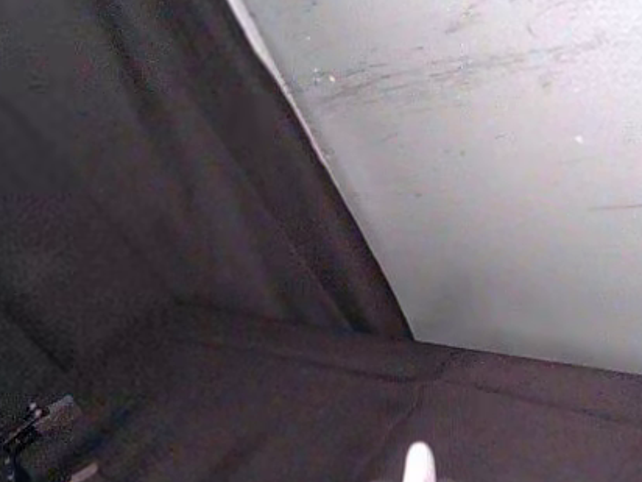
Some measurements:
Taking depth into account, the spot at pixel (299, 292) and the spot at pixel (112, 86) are 419 millimetres apart.
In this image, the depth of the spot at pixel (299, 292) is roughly 1032 millimetres.
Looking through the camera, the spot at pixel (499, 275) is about 868 millimetres away.
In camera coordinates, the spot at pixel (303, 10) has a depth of 824 millimetres.
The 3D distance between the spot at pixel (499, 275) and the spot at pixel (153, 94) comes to 557 millimetres.
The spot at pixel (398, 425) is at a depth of 469 millimetres.
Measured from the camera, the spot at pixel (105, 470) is 628 millimetres away.
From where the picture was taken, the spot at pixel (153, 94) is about 899 millimetres away.
